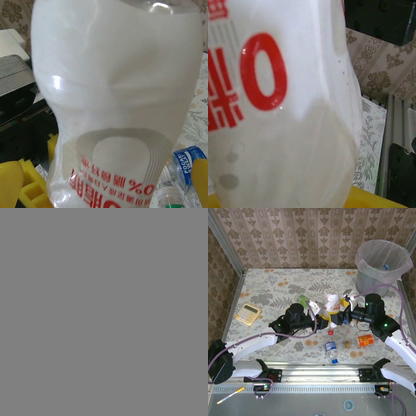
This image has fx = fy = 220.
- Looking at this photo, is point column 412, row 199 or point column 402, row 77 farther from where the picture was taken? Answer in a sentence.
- It would be point column 402, row 77.
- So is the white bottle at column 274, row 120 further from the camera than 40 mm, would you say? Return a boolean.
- true
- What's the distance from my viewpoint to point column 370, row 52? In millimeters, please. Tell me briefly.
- 626 mm from the camera.
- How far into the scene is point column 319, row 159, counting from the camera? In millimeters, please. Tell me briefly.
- Close to 63 mm.
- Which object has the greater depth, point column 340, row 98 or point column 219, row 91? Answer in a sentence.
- My answer is point column 340, row 98.
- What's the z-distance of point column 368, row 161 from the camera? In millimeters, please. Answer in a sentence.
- It's 446 mm away.
